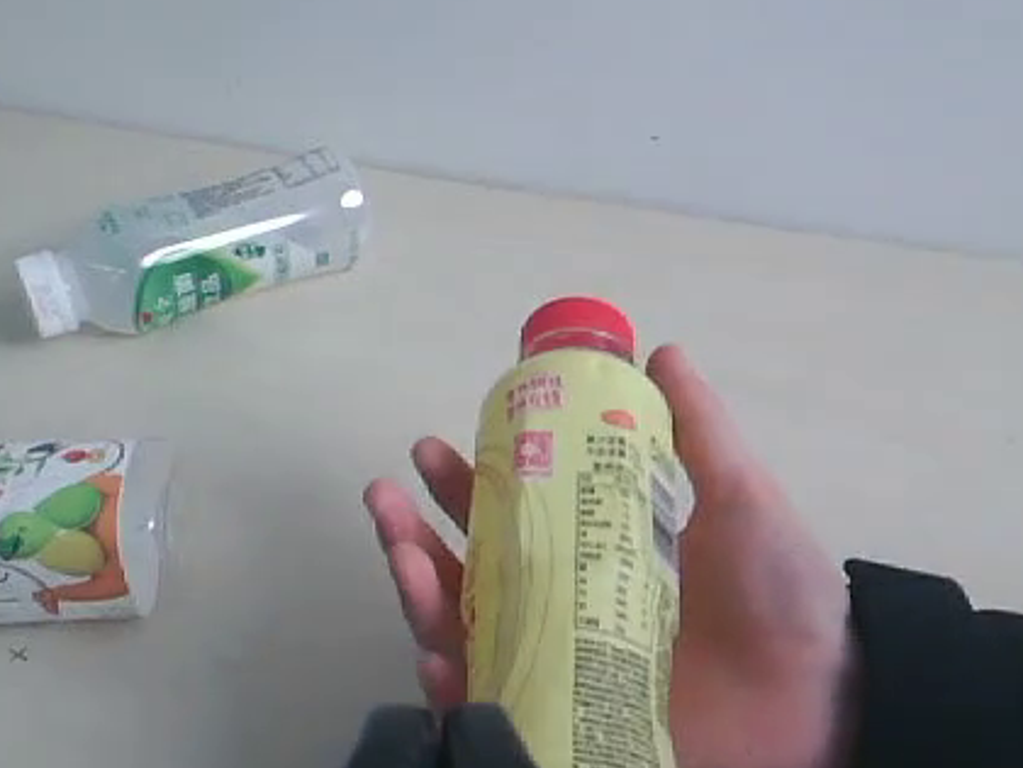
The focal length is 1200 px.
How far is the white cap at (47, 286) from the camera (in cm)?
56.5
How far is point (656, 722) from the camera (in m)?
0.246
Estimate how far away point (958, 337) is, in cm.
58.9
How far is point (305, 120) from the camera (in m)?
0.710
